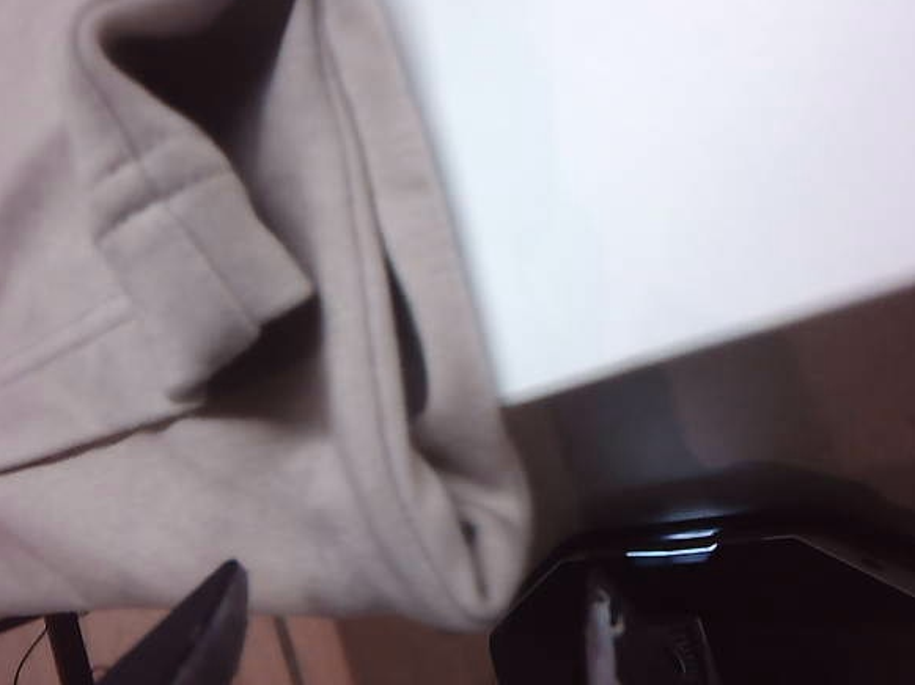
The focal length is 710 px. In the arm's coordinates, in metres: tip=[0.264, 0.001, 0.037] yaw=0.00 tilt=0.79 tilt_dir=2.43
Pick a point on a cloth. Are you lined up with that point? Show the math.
Cloth: at (228, 358)
Spot straight below the gripper: (413, 583)
Gap right in the image ≈ -0.015 m
Gap up in the image ≈ 0.030 m
Image right, in the arm's axes = (cos(yaw), sin(yaw)) = (cos(0.00), sin(0.00)) = (1.000, 0.000)
Image up, in the arm's axes = (-sin(yaw), cos(yaw)) = (0.000, 1.000)
Move = gap right × image right + gap up × image up = -0.015 × (1.000, 0.000) + 0.030 × (0.000, 1.000) = (-0.015, 0.030) m
Goal = tip + move = (0.264, 0.001) + (-0.015, 0.030) = (0.249, 0.031) m
Distance to move = √((-0.015)² + 0.030²) = 0.034 m
Lined up (within 0.02 m)? 0.034 ≥ 0.02, so no
